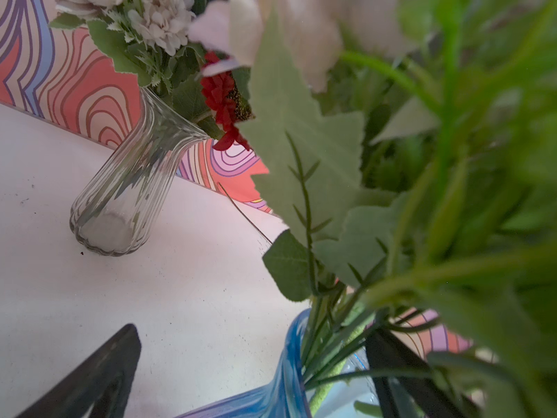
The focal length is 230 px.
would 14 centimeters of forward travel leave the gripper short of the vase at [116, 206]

Yes.

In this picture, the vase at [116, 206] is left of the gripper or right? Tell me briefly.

With the gripper as reference, the vase at [116, 206] sits to the left.

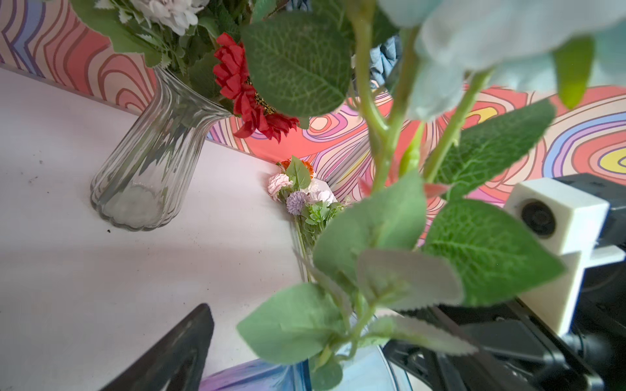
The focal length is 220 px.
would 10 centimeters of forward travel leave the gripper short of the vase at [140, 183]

Yes.

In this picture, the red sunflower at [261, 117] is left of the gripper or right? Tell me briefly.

With the gripper as reference, the red sunflower at [261, 117] sits to the left.

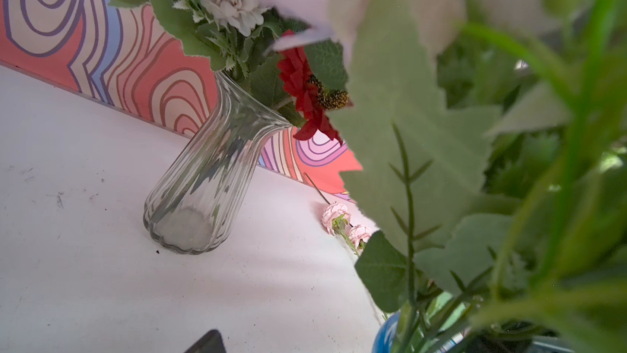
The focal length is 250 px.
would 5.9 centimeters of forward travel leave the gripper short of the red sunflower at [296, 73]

Yes.

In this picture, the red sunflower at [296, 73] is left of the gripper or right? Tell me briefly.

With the gripper as reference, the red sunflower at [296, 73] sits to the left.

